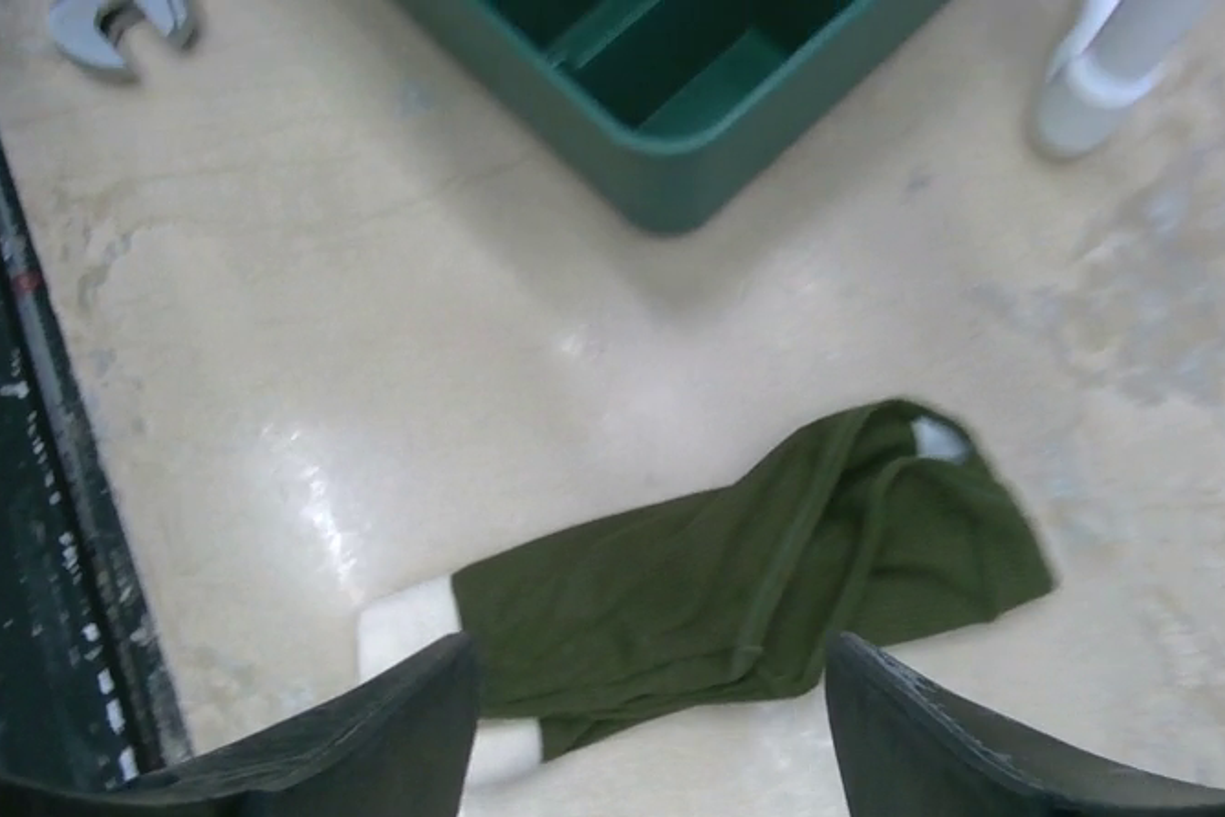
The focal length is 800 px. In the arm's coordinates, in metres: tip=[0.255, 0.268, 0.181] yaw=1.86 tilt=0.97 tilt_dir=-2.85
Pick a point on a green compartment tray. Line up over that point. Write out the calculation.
Green compartment tray: at (669, 90)
Going straight down, the gripper lands at: (655, 645)
Error right in the image ~ 0.007 m
Error up in the image ~ 0.240 m
Image right, in the arm's axes = (cos(yaw), sin(yaw)) = (cos(1.86), sin(1.86)) = (-0.285, 0.958)
Image up, in the arm's axes = (-sin(yaw), cos(yaw)) = (-0.958, -0.285)
Move = error right * image right + error up * image up = 0.007 * (-0.285, 0.958) + 0.240 * (-0.958, -0.285) = (-0.232, -0.062) m
New position = tip + move = (0.255, 0.268) + (-0.232, -0.062) = (0.023, 0.206) m
Length of the move = sqrt((-0.232)**2 + (-0.062)**2) = 0.240 m
Lined up before the move (within 0.02 m)? 0.240 >= 0.02, so no
